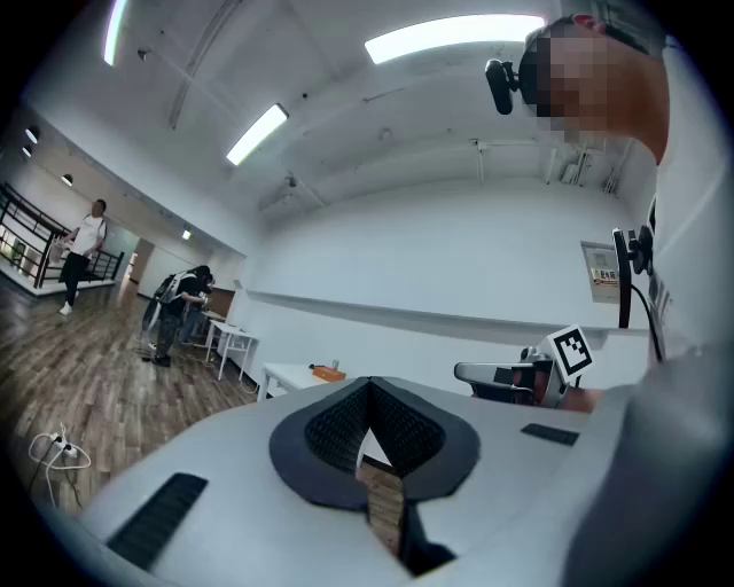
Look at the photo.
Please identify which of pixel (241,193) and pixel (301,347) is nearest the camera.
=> Pixel (301,347)
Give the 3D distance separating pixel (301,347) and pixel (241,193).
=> 326 centimetres
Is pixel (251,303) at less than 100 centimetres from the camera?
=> No
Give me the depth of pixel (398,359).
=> 150 centimetres
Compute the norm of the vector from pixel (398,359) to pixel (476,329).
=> 73 centimetres
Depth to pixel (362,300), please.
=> 169 centimetres
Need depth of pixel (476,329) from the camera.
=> 130 centimetres
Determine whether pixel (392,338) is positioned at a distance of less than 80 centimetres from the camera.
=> No
